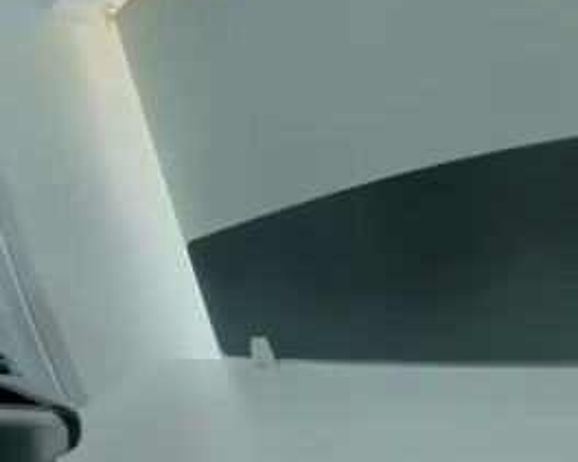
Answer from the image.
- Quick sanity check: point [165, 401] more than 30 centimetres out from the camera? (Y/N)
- Y
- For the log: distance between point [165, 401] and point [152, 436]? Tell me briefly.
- Roughly 10.9 centimetres in a straight line.
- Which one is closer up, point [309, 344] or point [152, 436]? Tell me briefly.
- Looks like point [152, 436].
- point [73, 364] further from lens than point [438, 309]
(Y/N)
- Y
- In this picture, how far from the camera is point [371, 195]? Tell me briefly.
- 42.9 centimetres from the camera.
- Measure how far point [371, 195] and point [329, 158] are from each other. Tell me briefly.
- 24.6 centimetres or so.
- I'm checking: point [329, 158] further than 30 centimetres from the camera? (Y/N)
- Y
